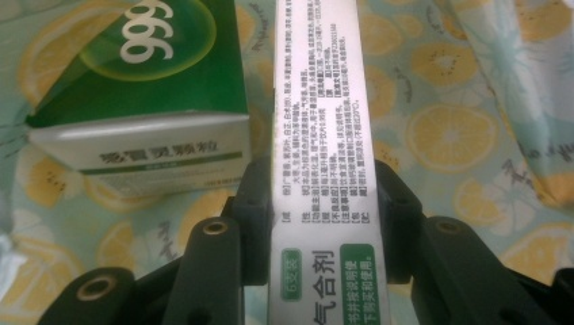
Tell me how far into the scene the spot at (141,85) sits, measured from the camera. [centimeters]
10.7

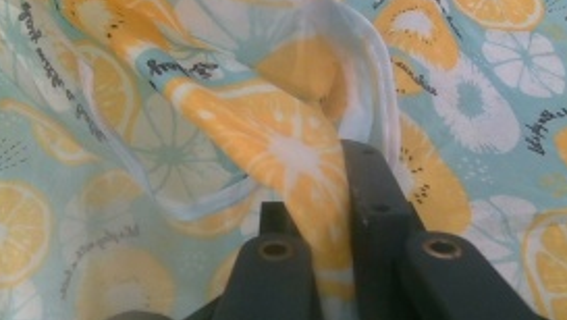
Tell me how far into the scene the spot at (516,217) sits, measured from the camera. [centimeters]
19.3

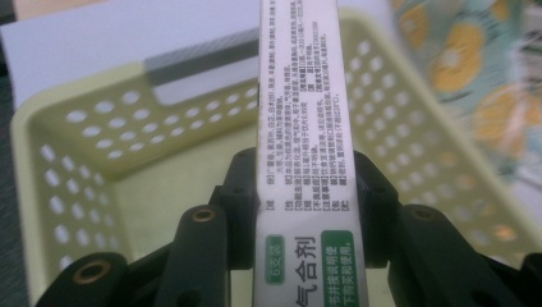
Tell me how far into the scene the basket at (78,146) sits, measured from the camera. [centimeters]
16.7

